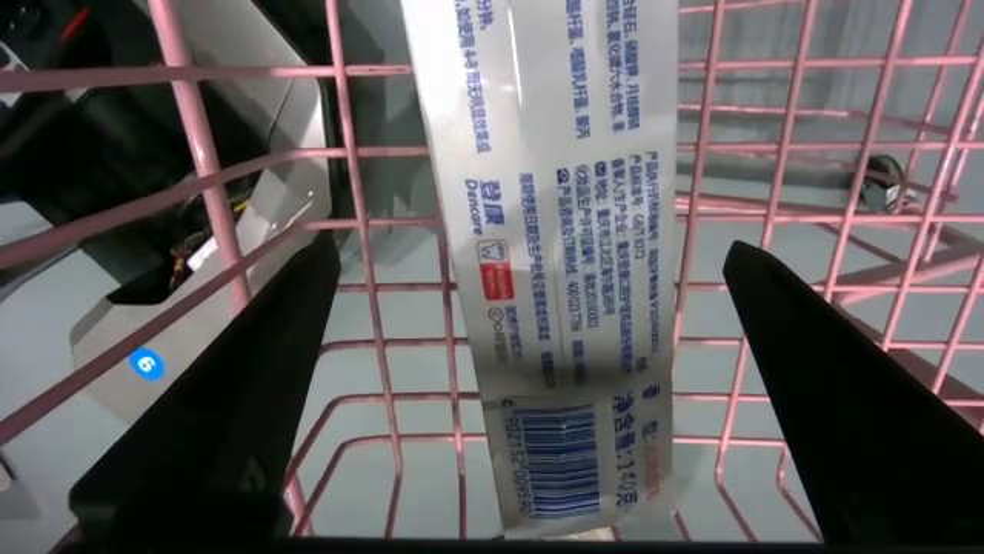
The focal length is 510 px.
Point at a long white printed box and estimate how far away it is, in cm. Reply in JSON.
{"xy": [545, 74], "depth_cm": 7.8}
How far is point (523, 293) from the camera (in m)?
0.091
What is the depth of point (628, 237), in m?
0.088
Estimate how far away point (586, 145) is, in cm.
8.2
